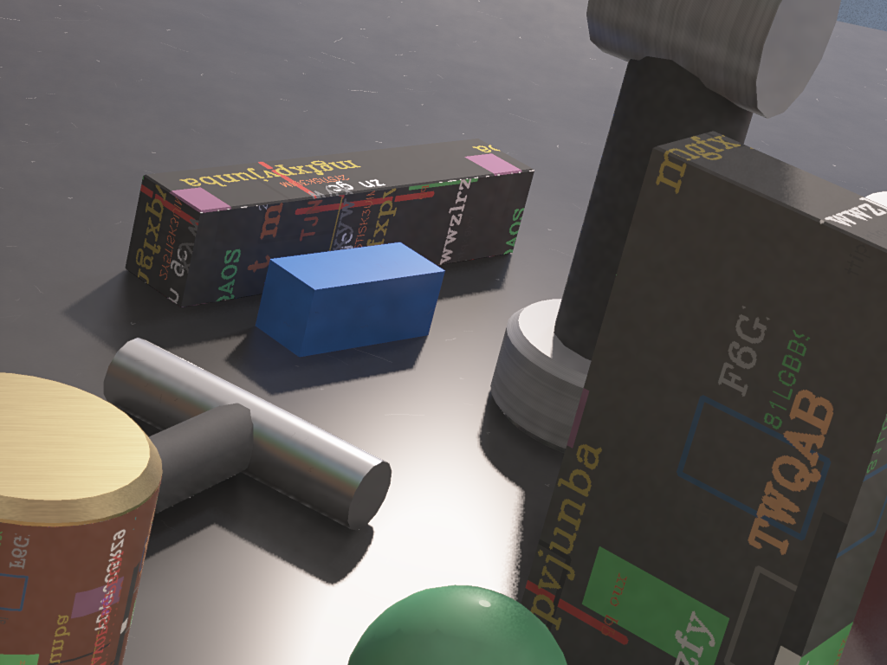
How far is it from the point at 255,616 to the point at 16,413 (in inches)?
6.76

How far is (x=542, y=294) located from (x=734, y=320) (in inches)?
14.51

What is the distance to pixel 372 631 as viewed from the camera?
2.104 feet

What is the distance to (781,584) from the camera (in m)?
0.68

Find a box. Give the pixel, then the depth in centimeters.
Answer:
[320,212], 96.6 centimeters

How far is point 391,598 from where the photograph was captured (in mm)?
760

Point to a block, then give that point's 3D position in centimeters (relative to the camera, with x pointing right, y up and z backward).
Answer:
(348, 298), at (-3.9, 1.4, -92.0)

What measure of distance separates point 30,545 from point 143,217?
1.339 ft

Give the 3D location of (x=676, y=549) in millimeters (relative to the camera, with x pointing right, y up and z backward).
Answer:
(72, -67, -701)

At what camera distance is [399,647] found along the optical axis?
0.63 metres

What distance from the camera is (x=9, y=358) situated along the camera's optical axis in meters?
0.85

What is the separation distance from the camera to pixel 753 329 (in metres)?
0.67

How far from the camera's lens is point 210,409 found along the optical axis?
31.61 inches

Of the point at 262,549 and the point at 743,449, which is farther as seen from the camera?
the point at 262,549

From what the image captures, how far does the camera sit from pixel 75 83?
114.9 centimetres

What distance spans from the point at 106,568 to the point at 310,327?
357 millimetres

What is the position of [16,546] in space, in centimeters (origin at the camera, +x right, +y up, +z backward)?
(-10.2, -5.2, -54.4)

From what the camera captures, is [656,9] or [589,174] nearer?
[656,9]
